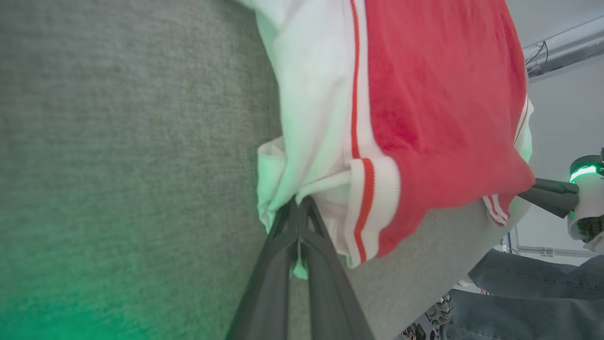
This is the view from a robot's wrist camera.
The distance between the camera and the spot at <547, 232> comes out to forty-one inches.
As far as I can tell, the spot at <534, 222> is forty-three inches from the camera.
The camera is separated from the spot at <545, 38> by forty inches.
